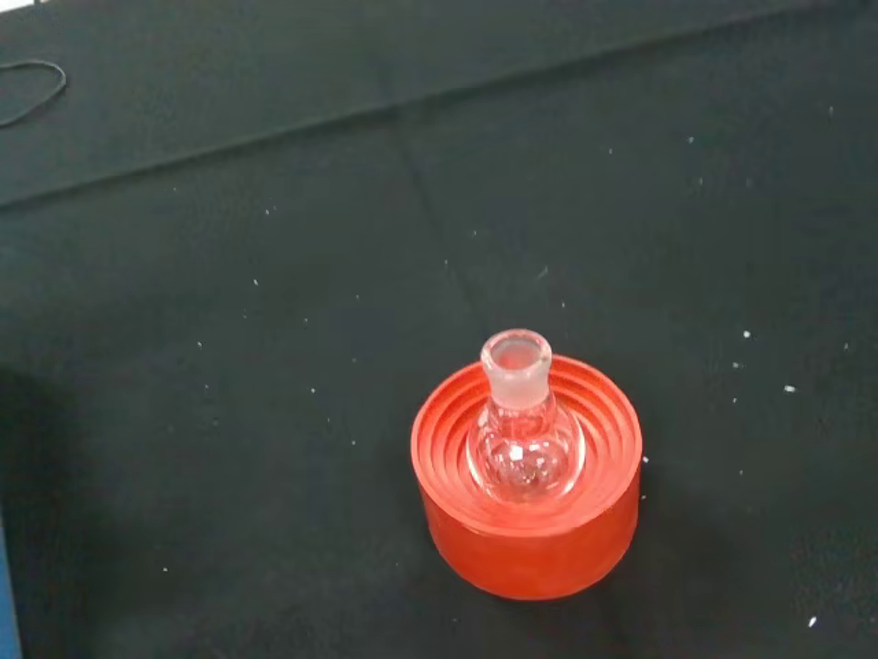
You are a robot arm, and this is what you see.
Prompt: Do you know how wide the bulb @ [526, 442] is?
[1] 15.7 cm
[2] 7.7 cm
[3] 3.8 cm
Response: 3

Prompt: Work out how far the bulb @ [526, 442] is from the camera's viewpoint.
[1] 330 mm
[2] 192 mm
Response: 1

